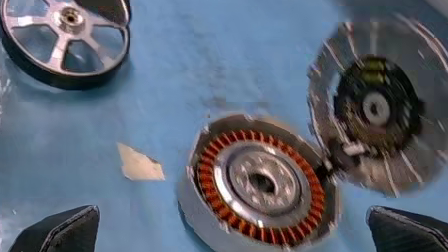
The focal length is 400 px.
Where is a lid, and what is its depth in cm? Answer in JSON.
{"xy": [384, 107], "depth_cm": 20.1}
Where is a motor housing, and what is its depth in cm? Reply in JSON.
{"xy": [263, 190], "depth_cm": 22.3}
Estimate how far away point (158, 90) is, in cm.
29.3
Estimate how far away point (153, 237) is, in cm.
22.1
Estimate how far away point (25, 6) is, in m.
0.289
